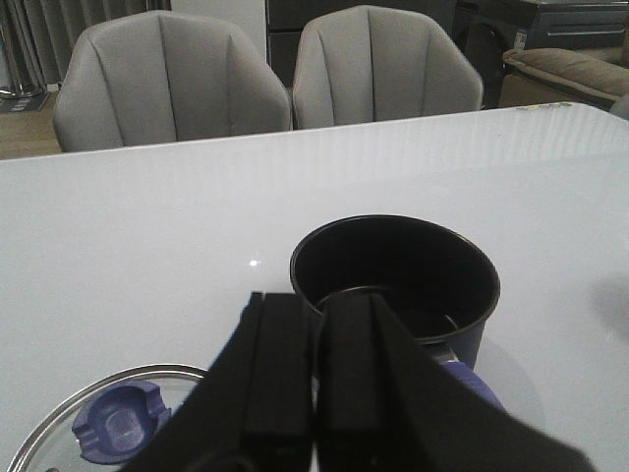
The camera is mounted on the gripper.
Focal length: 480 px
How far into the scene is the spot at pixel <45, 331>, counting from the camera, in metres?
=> It's 0.470 metres away.
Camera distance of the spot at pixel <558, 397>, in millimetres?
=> Its depth is about 408 millimetres.
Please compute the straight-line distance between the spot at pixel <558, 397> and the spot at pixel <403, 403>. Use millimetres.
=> Around 404 millimetres, point to point.
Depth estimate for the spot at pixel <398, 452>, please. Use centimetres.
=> It's roughly 7.4 centimetres from the lens.
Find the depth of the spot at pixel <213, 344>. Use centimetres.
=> It's about 45.6 centimetres away.
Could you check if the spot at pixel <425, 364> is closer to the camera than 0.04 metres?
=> nope
